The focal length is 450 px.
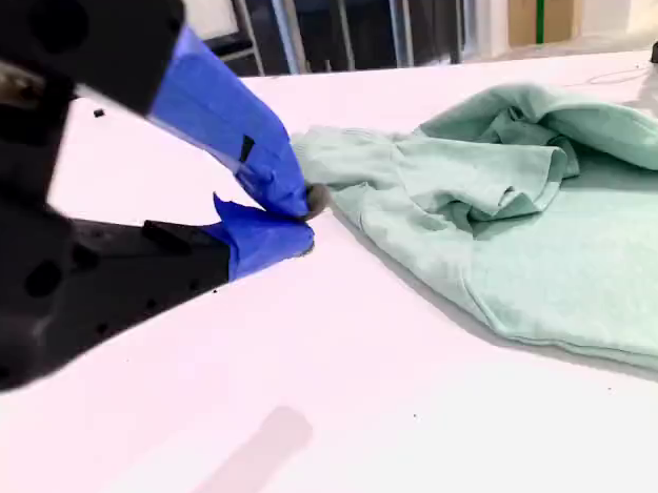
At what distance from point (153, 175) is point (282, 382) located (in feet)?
1.028

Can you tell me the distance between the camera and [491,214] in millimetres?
201

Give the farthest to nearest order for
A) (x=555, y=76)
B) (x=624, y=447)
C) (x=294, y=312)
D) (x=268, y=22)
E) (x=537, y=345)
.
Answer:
1. (x=268, y=22)
2. (x=555, y=76)
3. (x=294, y=312)
4. (x=537, y=345)
5. (x=624, y=447)

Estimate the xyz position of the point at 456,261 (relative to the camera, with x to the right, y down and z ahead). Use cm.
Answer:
(5.1, 0.7, 18.0)

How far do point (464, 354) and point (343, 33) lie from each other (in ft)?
5.926

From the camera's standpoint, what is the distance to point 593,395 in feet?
0.393

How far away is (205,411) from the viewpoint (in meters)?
0.146

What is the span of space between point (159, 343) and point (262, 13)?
1.721m

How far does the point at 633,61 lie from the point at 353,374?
18.62 inches

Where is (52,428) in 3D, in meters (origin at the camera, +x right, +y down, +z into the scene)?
(-0.087, 0.064, 0.155)

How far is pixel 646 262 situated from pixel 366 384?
112 millimetres

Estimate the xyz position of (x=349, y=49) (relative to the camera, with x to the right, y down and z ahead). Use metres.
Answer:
(0.078, -0.831, 1.728)

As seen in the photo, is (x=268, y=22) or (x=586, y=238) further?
(x=268, y=22)

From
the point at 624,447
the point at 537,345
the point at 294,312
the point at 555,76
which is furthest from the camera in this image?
the point at 555,76

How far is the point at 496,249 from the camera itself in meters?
0.187

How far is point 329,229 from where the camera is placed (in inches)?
9.43

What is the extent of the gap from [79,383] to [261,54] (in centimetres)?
171.8

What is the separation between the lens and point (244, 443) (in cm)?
13.2

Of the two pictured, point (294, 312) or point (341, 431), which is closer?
point (341, 431)

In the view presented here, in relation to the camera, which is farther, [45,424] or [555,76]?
[555,76]

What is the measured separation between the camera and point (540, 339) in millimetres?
139

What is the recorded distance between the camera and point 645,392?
0.118 metres

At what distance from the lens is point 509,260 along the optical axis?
0.178 metres
